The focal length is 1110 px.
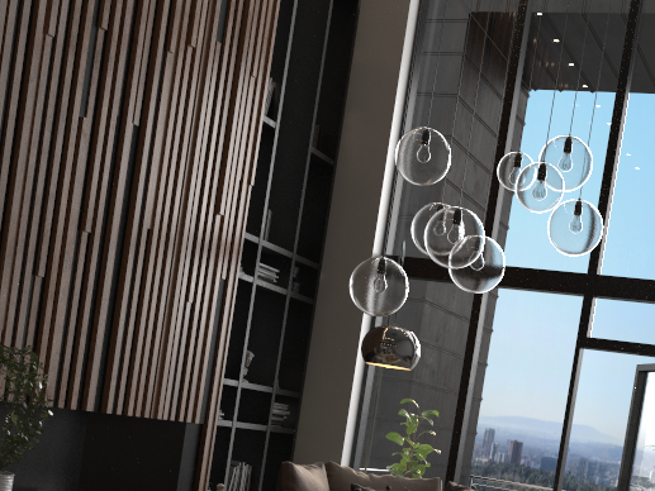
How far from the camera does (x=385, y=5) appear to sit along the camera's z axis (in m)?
9.21

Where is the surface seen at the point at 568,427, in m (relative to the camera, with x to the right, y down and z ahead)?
(1.78, 1.32, 8.05)

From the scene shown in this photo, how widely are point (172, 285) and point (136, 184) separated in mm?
695

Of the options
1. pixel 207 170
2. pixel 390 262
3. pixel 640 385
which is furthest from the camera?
pixel 640 385

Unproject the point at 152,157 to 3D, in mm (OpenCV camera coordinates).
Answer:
(-988, -476, 6708)

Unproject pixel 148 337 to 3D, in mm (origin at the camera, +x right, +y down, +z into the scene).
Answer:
(-1055, 548, 6716)

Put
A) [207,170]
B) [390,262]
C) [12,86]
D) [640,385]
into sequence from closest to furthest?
[390,262], [12,86], [207,170], [640,385]

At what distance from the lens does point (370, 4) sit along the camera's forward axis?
9.27 m

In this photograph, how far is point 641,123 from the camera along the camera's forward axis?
27.5 feet

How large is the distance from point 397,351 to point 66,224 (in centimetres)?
184

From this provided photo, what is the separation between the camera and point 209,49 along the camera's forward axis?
7148mm

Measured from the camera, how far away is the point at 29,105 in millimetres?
5784

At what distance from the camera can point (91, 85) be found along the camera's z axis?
20.4ft

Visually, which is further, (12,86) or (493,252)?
(12,86)

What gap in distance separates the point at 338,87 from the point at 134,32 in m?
2.89

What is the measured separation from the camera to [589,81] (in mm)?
8632

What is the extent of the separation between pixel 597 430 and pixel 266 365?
18.3 m

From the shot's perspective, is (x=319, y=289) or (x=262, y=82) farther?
(x=319, y=289)

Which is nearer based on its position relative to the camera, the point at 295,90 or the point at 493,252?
the point at 493,252

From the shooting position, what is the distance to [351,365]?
8.72 m

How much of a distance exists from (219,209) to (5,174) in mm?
1855

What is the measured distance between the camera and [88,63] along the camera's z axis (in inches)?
244

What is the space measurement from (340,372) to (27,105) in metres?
3.72
